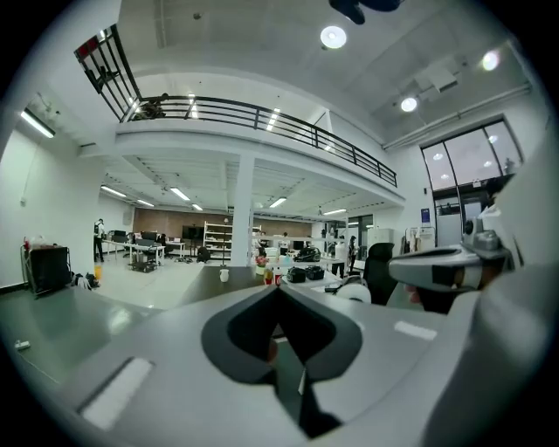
Pixel (312, 251) appears at a camera distance of 2.24 m.
Between pixel (244, 158) and pixel (386, 192), the nearer to the camera turns out to be pixel (244, 158).
Measured from the camera, the farther of pixel (374, 272) and pixel (194, 224) is pixel (194, 224).
The camera's distance to pixel (298, 108) is greater than its distance to pixel (244, 116) by 1.49 m.
The 3D distance between pixel (312, 251) and pixel (244, 116) comes to 2.85 m.
Pixel (374, 272) and pixel (194, 224) are 6.61 m apart.
As the crow flies, pixel (298, 108) to pixel (386, 192) is 3.88 m.
